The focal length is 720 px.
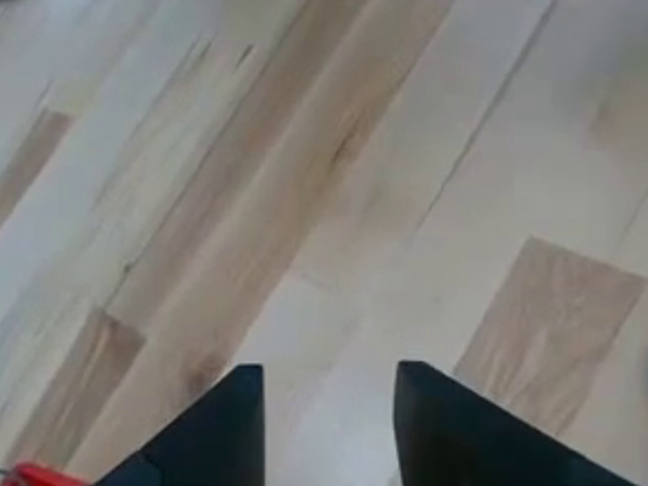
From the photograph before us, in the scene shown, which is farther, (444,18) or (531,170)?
(444,18)

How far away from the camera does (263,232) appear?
13.30 inches

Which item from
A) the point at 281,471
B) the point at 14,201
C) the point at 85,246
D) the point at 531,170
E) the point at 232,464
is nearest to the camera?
the point at 232,464

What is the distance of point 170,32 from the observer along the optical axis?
42.2 cm

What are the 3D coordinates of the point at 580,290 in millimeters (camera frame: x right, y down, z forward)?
(96, 18, 279)

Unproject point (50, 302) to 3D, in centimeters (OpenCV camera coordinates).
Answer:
(-14.2, 3.0, 36.2)

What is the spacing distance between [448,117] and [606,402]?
142 mm

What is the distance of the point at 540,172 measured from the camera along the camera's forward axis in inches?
12.04

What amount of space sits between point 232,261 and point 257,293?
0.02m

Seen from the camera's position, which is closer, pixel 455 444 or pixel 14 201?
pixel 455 444

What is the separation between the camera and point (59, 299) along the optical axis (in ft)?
1.18

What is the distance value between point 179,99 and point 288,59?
0.212 ft

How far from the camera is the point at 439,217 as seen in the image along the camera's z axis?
312 millimetres

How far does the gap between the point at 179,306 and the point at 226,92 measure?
0.400ft

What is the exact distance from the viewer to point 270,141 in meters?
0.36

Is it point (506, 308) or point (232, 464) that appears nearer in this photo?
point (232, 464)

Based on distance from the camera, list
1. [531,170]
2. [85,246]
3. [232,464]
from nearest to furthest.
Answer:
[232,464] → [531,170] → [85,246]

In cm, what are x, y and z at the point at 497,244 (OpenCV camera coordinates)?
(7.0, 0.1, 29.8)

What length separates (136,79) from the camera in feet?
1.36

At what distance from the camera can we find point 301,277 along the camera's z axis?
0.32m

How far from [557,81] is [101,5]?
28.9 centimetres

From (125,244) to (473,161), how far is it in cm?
17.5

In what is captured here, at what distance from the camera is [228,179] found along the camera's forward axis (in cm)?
35.9
